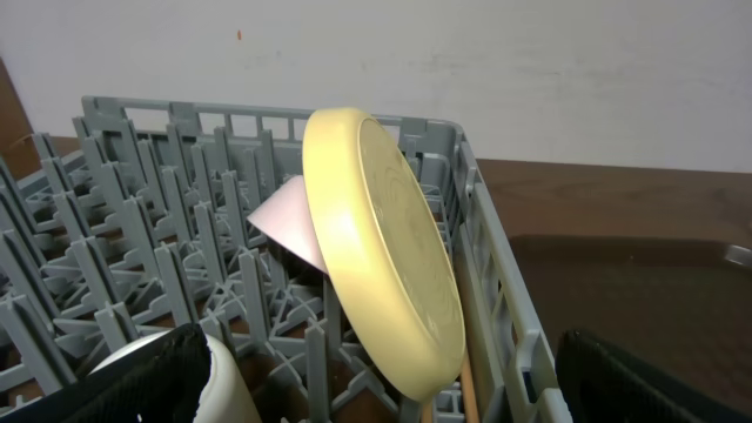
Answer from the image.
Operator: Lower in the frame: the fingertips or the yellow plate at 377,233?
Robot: In the frame, the fingertips appear lower than the yellow plate at 377,233.
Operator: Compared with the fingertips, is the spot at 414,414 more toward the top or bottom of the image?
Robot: The spot at 414,414 is nearer the bottom of the image than the fingertips.
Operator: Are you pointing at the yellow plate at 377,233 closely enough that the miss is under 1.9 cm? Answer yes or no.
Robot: Yes.
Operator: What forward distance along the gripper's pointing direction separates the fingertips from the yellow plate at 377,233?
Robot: About 73 mm along the axis.
